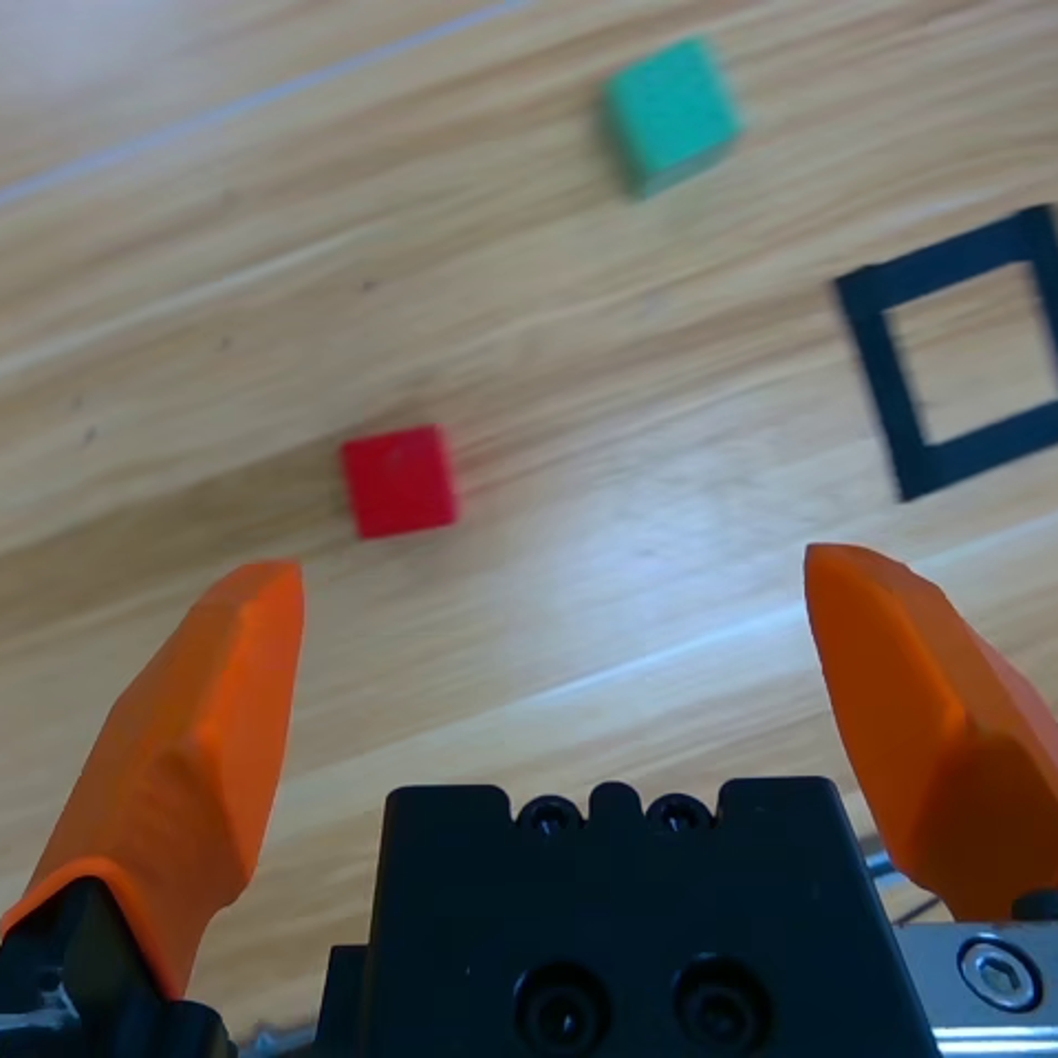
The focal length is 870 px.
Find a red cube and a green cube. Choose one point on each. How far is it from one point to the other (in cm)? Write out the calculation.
Red cube: pixel (400, 472), depth: about 34.0 cm
Green cube: pixel (673, 115), depth: about 32.8 cm
Offset in the image plane: about 17.1 cm
Depth offset = 34.0 - 32.8 = 1.2 cm
Straight-line distance = sqrt(offset in the image plane^2 + depth offset^2) = sqrt(17.1^2 + 1.2^2) = 17.1 cm
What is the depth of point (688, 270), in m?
0.372
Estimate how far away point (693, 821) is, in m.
0.076
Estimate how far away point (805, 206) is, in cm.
36.9
